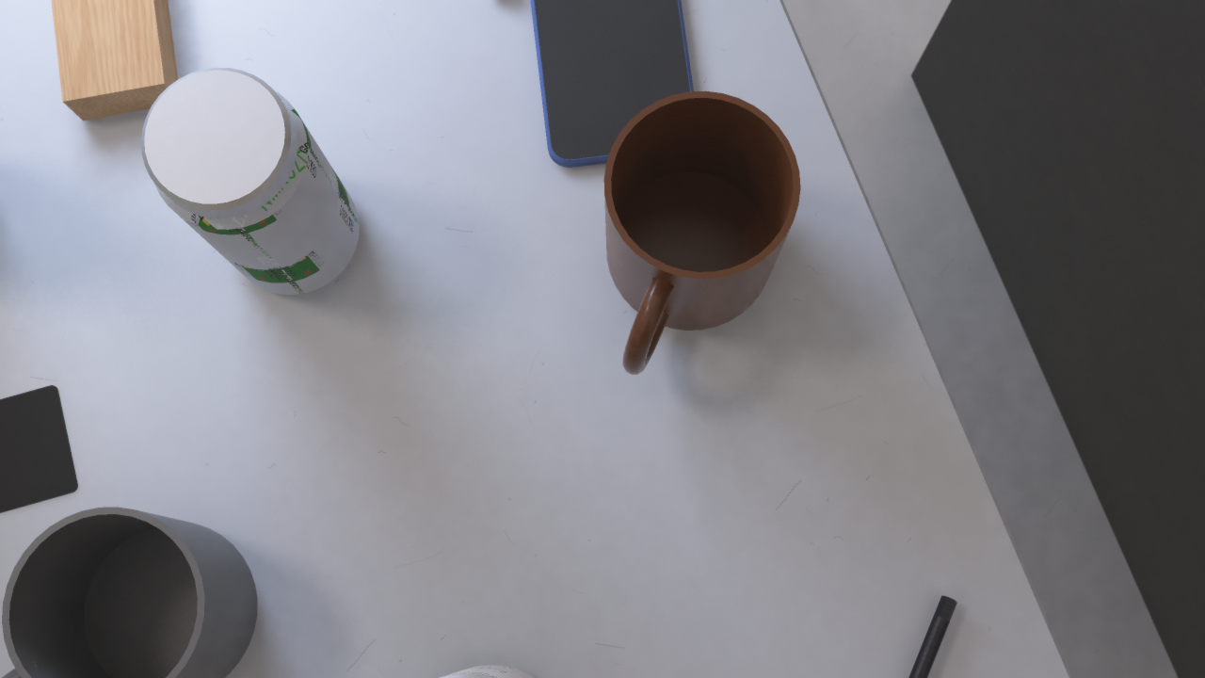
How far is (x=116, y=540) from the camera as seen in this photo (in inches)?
24.98

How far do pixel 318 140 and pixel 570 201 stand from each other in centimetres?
13.1

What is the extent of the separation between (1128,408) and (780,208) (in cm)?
84.1

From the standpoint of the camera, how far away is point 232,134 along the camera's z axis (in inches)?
21.35

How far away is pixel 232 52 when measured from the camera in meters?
0.699

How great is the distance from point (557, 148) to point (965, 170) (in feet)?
3.134

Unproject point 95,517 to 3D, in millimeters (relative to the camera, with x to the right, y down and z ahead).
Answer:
(-213, 75, 574)

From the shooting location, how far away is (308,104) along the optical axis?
2.272 ft

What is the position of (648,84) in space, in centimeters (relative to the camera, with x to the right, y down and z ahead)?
(2.3, -12.7, 68.4)

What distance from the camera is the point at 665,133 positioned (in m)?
0.616

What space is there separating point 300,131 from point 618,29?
197mm

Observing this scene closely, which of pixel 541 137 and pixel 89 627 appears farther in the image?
pixel 541 137

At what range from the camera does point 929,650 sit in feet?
2.044

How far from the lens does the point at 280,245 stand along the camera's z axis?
59.0 centimetres

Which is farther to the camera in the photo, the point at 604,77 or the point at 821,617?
the point at 604,77

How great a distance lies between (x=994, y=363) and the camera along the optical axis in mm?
1519

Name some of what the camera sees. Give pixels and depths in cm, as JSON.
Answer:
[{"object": "jar", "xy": [250, 180], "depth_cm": 53.8}]
